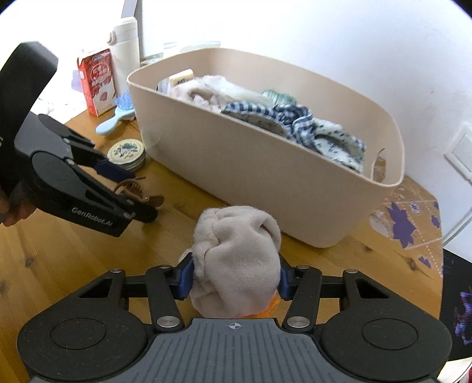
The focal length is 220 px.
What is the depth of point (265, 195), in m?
0.19
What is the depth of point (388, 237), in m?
0.25
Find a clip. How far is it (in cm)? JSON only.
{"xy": [139, 191], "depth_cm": 21.5}
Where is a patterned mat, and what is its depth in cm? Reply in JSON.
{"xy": [407, 218], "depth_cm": 27.4}
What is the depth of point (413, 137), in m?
0.29
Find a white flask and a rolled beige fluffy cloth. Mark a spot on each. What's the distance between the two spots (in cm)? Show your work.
White flask: at (127, 50), depth ≈ 29.0 cm
Rolled beige fluffy cloth: at (239, 259), depth ≈ 10.6 cm
Offset across the image ≈ 37.1 cm
Depth offset = 29.0 − 10.6 = 18.4 cm
Total distance = √(offset across the image² + depth offset²) = √(37.1² + 18.4²) = 41.4 cm
